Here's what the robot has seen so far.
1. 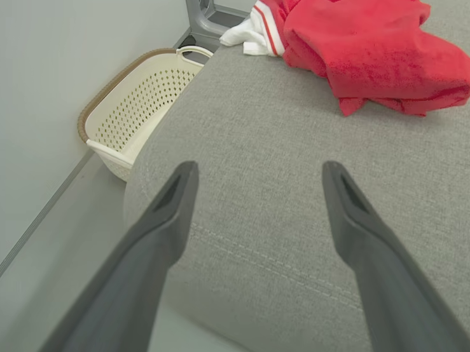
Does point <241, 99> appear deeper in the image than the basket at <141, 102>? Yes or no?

no

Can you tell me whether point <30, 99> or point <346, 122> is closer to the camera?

point <346, 122>

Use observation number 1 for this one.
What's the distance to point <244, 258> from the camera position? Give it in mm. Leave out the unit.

249

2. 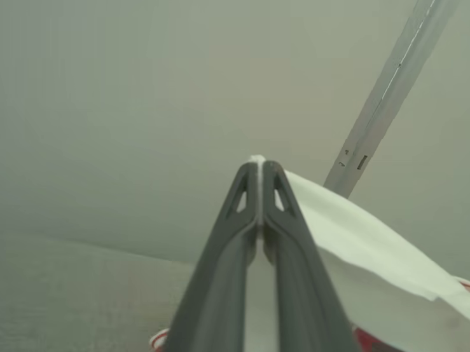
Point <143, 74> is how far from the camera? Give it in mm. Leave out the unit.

541

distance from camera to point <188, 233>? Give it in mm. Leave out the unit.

707

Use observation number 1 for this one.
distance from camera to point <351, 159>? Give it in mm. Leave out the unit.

256

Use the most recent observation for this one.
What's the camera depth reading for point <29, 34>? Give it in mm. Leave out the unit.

498

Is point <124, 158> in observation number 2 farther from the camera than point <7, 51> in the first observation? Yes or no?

yes

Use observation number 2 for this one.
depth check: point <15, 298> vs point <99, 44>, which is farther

point <99, 44>

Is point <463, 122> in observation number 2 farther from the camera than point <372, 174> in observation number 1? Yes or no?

yes

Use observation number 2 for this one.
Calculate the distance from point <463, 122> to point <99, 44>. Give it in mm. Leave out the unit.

733

